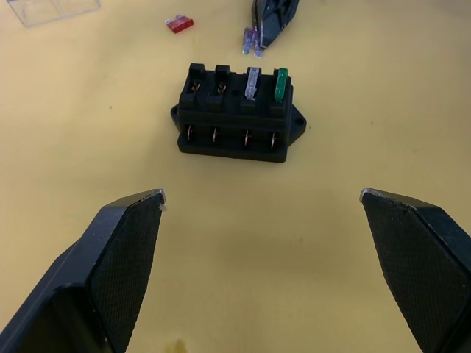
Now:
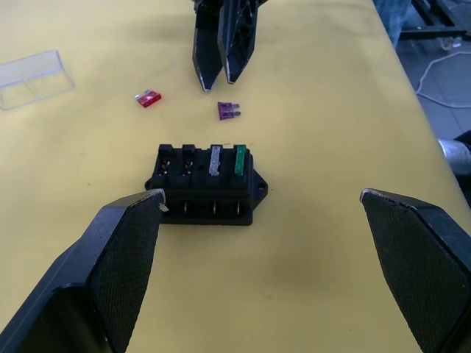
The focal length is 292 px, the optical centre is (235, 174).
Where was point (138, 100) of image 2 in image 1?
[168, 25]
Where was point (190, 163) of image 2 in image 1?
[224, 87]
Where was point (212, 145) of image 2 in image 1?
[249, 68]
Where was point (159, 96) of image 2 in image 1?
[191, 22]
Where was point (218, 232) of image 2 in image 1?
[248, 166]
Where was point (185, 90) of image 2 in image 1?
[220, 17]
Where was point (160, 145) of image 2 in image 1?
[192, 64]
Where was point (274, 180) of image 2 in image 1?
[313, 117]
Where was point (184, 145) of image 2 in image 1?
[218, 66]
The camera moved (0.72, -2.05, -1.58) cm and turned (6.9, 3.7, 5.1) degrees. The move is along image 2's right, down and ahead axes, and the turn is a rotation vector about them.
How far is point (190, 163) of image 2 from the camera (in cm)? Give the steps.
In image 1: (224, 87)
Lens distortion: small
Corrected for the turn = (224, 87) rotated by (-6.9, -3.7, -5.1) degrees = (200, 126)
Disparity in y = 126 - 163 = -37 px
Pixels from centre = 126 - 174 = -48 px
Depth = (focal length * move down - pixels from centre * move ahead) / disparity = (292 * (-2.05) - (-48) * (-1.58)) / (-37) = (-598.6 - 75.84) / (-37) = -674.44 / (-37) = 18.2 cm
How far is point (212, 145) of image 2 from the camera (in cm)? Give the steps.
In image 1: (249, 68)
Lens distortion: small
Corrected for the turn = (249, 68) rotated by (-6.9, -3.7, -5.1) degrees = (222, 106)
Disparity in y = 106 - 145 = -39 px
Pixels from centre = 106 - 174 = -68 px
Depth = (focal length * move down - pixels from centre * move ahead) / disparity = (292 * (-2.05) - (-68) * (-1.58)) / (-39) = (-598.6 - 107.44) / (-39) = -706.04 / (-39) = 18.1 cm
